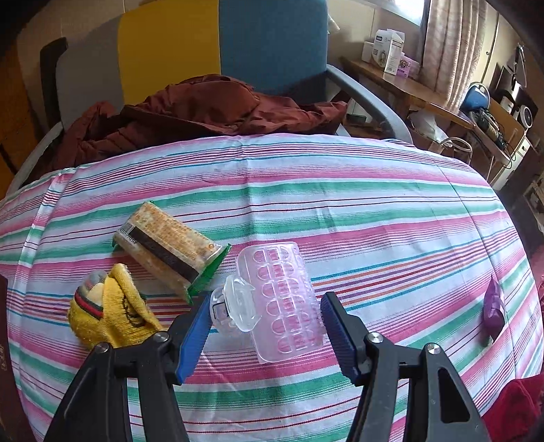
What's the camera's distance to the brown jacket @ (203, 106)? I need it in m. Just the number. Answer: 0.328
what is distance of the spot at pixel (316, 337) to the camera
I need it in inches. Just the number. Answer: 3.9
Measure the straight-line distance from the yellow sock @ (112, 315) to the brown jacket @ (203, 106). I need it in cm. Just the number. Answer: 34.9
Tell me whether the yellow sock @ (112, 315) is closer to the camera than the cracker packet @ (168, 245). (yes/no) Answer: Yes.
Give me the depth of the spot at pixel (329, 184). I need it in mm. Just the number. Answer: 230
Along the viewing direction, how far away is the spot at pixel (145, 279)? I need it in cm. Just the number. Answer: 15.4
